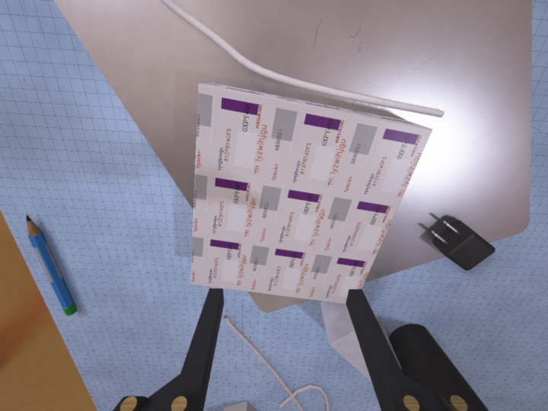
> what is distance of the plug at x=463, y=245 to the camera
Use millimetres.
216 mm.
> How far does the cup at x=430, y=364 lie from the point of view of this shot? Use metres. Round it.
0.25 m.
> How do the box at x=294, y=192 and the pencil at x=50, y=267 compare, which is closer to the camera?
The box.
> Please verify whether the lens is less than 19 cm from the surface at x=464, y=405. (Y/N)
Y.
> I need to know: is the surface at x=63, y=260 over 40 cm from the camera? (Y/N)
N.
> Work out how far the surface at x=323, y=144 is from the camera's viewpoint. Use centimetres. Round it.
17 cm.
